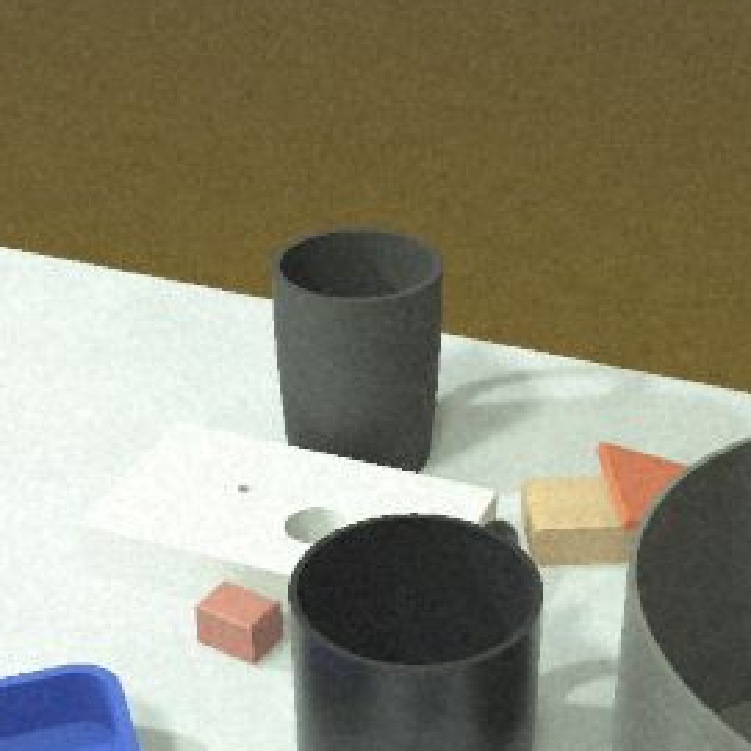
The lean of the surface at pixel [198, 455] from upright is 90°.
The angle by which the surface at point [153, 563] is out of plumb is 0°.
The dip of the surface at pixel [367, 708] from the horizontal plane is 90°.
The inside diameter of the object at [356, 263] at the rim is 7 centimetres.
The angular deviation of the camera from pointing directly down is 60°.
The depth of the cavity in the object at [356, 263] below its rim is 10 centimetres.
